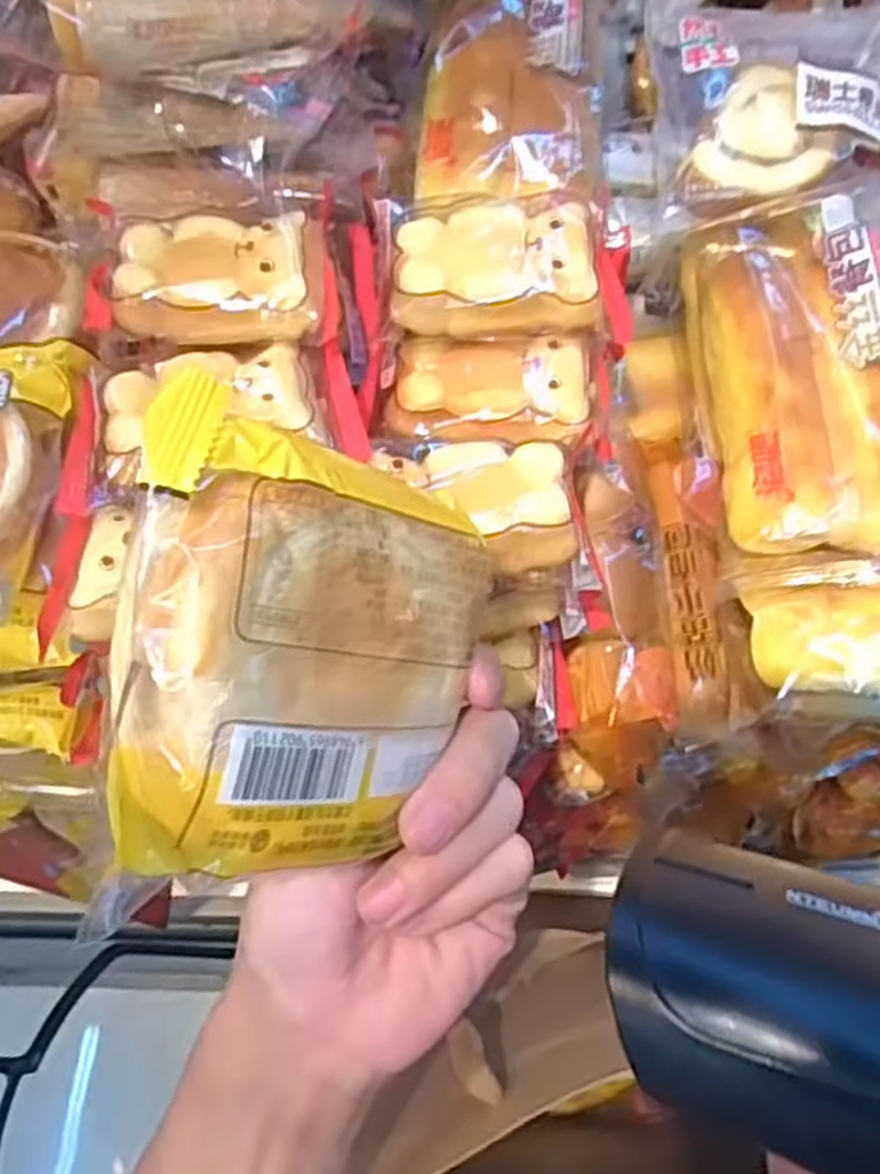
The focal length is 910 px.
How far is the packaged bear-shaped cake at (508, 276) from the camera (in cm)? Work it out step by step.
Endpoints: (390, 272), (601, 262)
True size ≈ 8.3 cm
Apparent size = sqrt((601 - 390)^2 + (272 - 262)^2) = 211 px
Distance = focal length * true size / apparent size = 910 * 8.3 / 211 = 35.8 cm
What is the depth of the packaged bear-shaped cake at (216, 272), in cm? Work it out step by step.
Endpoints: (107, 280), (325, 265)
True size ≈ 8.6 cm
Apparent size = sqrt((325 - 107)^2 + (280 - 265)^2) = 219 px
Distance = focal length * true size / apparent size = 910 * 8.6 / 219 = 35.7 cm
